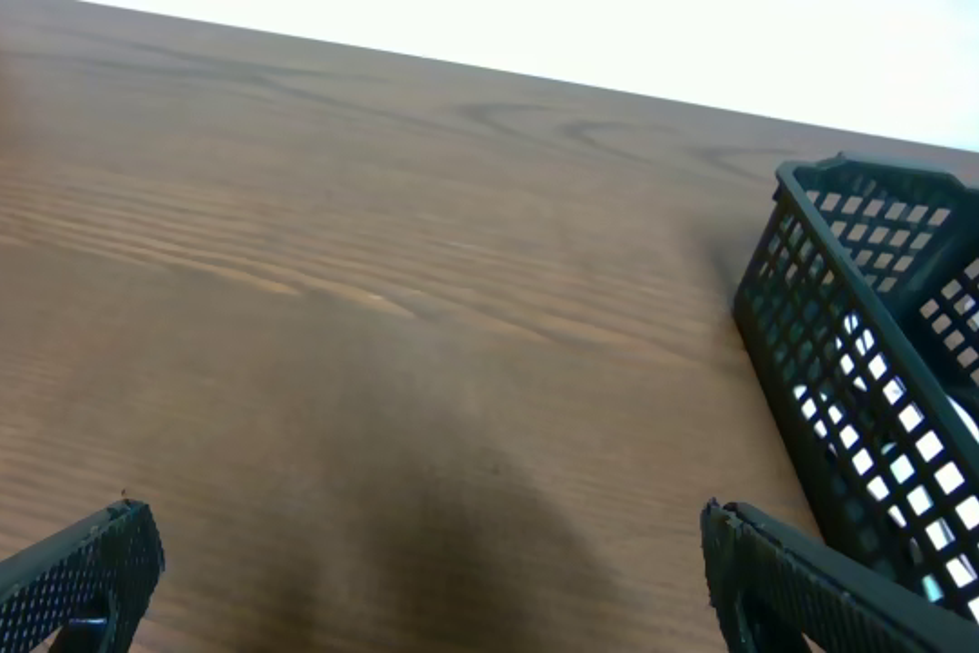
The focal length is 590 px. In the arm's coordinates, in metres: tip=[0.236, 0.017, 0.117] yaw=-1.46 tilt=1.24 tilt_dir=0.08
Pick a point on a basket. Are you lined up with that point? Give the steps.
Basket: at (882, 236)
Spot straight below the gripper: below the picture
Gap right in the picture ≈ 0.265 m
Gap up in the picture ≈ 0.224 m
Picture right, in the arm's axes = (cos(yaw), sin(yaw)) = (cos(-1.46), sin(-1.46)) = (0.111, -0.994)
Picture up, in the arm's axes = (-sin(yaw), cos(yaw)) = (0.994, 0.111)
Move = gap right × picture right + gap up × picture up = 0.265 × (0.111, -0.994) + 0.224 × (0.994, 0.111) = (0.252, -0.239) m
Target = tip + move = (0.236, 0.017) + (0.252, -0.239) = (0.488, -0.222) m
Length of the move = √(0.252² + (-0.239)²) = 0.347 m
Lined up (within 0.02 m)? 0.347 ≥ 0.02, so no
